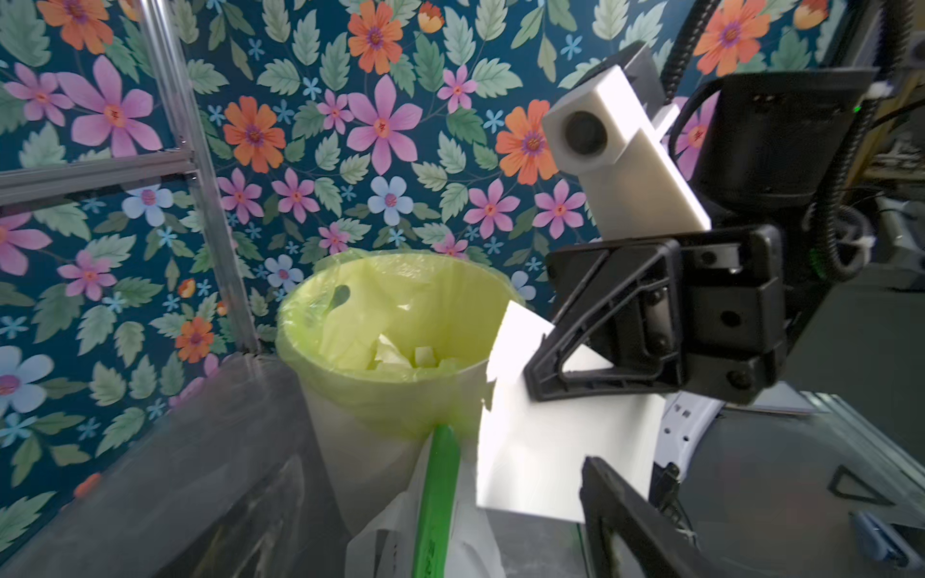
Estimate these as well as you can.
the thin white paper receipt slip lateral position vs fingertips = Right by 4 centimeters.
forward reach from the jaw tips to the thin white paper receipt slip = 3 centimeters.
